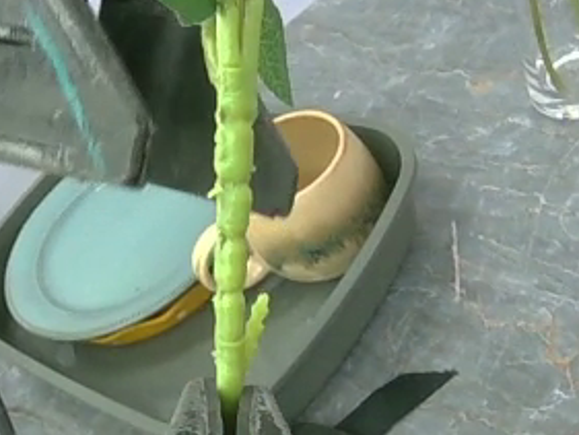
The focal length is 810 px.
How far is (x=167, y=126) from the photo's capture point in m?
0.211

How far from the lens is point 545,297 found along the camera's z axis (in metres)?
0.475

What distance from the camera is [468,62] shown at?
660 millimetres

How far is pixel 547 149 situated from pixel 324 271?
0.577ft

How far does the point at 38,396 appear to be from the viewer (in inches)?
23.64

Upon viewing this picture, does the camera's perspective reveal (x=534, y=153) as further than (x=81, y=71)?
Yes

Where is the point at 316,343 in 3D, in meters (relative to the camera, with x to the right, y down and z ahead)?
(0.015, 0.070, 0.446)

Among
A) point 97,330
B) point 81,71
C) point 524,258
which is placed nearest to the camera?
point 81,71

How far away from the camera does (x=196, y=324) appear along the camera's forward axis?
57.5 centimetres

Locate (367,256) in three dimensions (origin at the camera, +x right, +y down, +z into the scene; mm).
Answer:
(45, 23, 467)

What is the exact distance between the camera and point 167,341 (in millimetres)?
575

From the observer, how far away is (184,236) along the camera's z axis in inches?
23.46

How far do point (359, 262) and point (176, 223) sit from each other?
0.631 feet

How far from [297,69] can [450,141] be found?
0.208 meters

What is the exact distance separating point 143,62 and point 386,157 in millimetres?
333

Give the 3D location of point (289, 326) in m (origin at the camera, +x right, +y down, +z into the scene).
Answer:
(0.000, 0.074, 0.536)

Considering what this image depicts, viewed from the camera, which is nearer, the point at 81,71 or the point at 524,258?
the point at 81,71

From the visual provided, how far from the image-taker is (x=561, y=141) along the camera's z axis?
0.557 metres

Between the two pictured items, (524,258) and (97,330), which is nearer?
(524,258)

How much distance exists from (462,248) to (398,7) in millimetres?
313

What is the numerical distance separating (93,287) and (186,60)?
419mm

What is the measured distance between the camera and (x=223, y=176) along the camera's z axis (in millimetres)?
133

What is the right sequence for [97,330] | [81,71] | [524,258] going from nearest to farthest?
[81,71], [524,258], [97,330]
